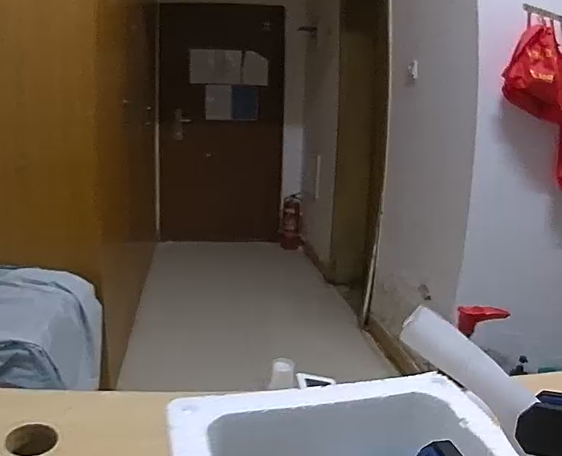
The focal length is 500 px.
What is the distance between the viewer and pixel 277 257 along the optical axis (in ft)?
12.799

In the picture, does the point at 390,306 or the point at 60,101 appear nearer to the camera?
the point at 60,101

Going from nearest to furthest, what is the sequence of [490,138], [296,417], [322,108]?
[296,417] < [490,138] < [322,108]

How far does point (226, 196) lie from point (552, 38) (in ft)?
10.084

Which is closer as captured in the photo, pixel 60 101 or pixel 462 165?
pixel 60 101

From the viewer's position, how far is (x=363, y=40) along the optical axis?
111.00 inches

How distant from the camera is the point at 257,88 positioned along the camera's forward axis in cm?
404.2

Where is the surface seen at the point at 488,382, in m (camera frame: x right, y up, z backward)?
(0.077, -0.053, -0.163)

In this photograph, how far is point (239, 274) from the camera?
11.294 ft

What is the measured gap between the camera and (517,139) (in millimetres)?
1643

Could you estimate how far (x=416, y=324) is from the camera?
174 mm

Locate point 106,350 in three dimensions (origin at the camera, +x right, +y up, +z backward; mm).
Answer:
(-634, -441, -1685)

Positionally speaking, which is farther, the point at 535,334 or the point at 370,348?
the point at 370,348

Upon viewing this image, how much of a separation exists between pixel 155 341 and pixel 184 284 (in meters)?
0.858

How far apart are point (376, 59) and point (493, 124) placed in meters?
1.123

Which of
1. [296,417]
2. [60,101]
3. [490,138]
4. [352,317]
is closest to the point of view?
[296,417]

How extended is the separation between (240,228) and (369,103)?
1.849 meters

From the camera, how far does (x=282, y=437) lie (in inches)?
10.03

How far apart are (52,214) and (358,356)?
153.6cm

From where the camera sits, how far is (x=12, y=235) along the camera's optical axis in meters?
1.527

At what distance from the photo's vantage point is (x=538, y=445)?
5.82 inches

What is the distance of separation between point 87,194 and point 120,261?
1.844 feet

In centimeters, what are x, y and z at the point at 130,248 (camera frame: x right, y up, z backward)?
(-74.5, -9.5, -238.3)
